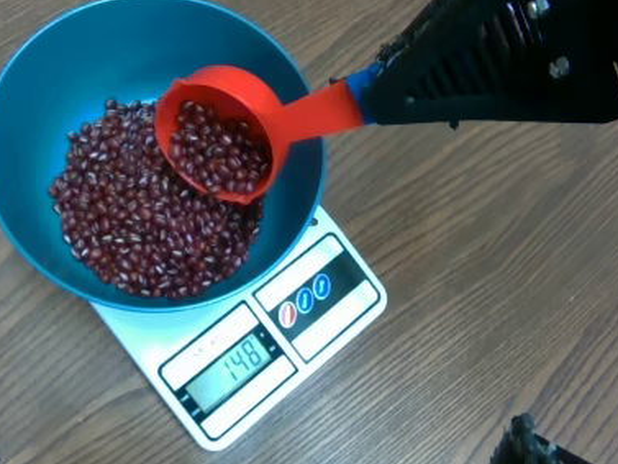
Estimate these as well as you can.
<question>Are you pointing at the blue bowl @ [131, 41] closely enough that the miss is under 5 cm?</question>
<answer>No.</answer>
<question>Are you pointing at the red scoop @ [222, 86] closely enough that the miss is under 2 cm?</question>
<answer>No.</answer>
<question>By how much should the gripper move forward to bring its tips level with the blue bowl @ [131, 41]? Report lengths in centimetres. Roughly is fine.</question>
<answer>25 cm along the approach axis.</answer>
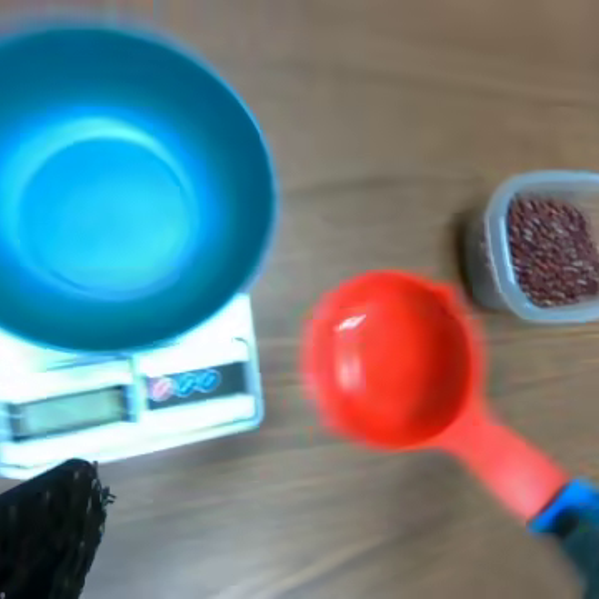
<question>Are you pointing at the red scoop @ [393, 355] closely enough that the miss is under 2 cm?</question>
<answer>No.</answer>
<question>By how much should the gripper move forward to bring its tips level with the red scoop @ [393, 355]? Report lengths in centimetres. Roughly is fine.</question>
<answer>10 cm along the approach axis.</answer>
